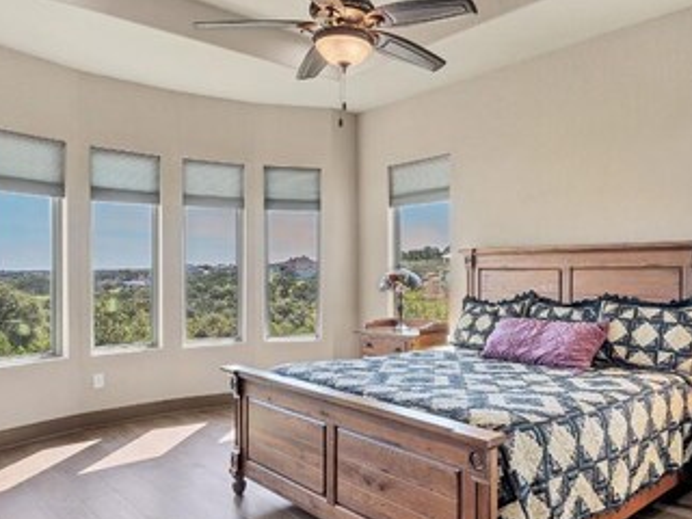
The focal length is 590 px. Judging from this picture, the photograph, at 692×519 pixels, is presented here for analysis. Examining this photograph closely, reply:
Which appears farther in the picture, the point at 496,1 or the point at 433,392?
the point at 496,1

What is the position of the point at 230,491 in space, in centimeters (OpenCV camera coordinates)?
(-65, 136, 351)

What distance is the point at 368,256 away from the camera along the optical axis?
19.5 ft

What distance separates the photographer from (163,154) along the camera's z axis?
5425 mm

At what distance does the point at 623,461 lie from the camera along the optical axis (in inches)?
98.7

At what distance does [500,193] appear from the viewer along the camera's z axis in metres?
4.60

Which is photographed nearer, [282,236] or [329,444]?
[329,444]

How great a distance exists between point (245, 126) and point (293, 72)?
1.04m

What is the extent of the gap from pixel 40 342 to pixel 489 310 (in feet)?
11.4

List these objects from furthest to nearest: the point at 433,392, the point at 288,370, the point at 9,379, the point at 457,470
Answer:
1. the point at 9,379
2. the point at 288,370
3. the point at 433,392
4. the point at 457,470

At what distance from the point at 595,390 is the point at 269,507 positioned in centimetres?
187

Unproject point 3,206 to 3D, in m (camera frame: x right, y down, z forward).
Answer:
(-2.48, -0.38, 4.78)

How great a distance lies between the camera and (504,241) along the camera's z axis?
4555 millimetres

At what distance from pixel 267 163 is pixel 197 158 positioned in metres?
0.62

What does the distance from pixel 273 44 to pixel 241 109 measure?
118 cm

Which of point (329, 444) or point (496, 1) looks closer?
point (329, 444)

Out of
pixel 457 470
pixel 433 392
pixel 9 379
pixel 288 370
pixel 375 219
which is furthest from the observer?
pixel 375 219

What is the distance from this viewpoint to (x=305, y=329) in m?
5.93

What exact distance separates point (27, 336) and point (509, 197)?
386cm

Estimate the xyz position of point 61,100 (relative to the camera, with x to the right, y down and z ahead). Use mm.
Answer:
(-2129, -1209, 4934)

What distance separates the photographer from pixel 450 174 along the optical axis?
16.6 feet

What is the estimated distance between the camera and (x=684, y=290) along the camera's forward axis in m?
3.32

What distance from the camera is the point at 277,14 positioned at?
433 cm
